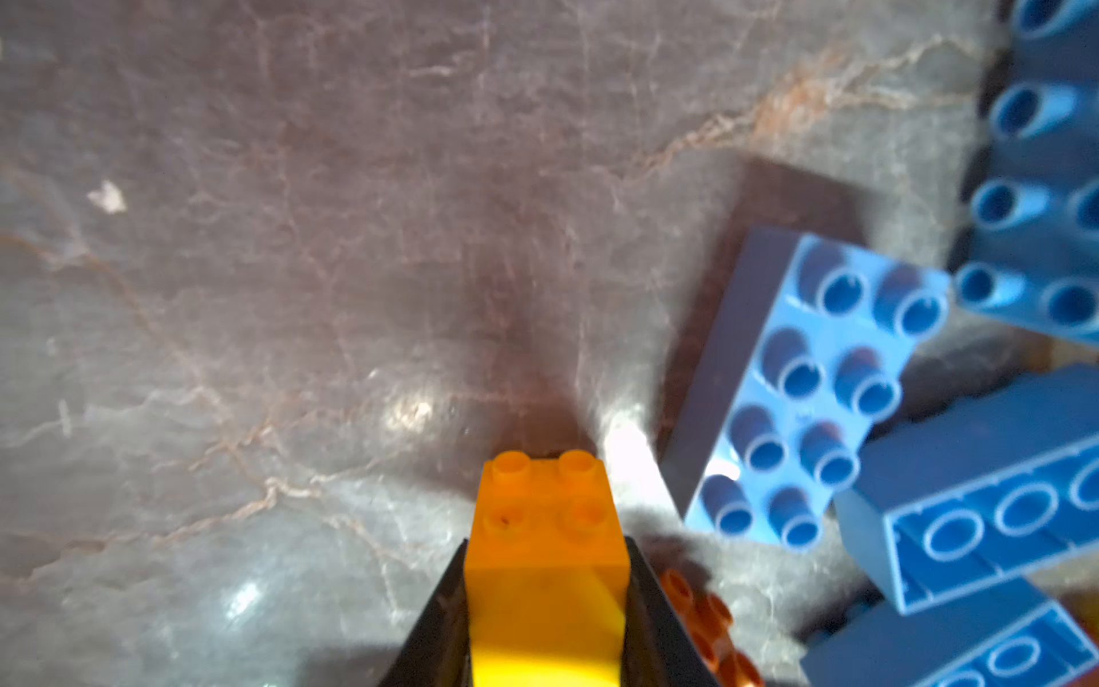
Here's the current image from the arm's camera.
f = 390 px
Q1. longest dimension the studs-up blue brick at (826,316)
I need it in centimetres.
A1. 6.0

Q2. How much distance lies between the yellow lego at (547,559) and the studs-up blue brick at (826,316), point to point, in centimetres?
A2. 6.7

